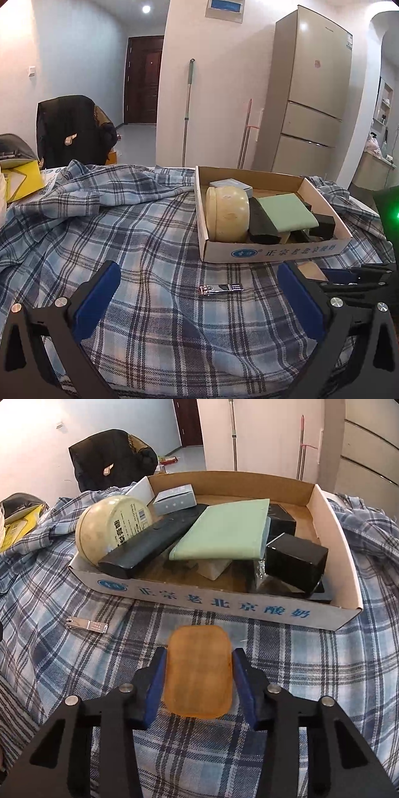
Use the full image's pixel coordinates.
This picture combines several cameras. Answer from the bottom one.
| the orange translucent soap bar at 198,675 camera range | 0.10m |
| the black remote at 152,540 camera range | 0.14m |
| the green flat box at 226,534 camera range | 0.13m |
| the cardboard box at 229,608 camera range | 0.13m |
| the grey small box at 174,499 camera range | 0.19m |
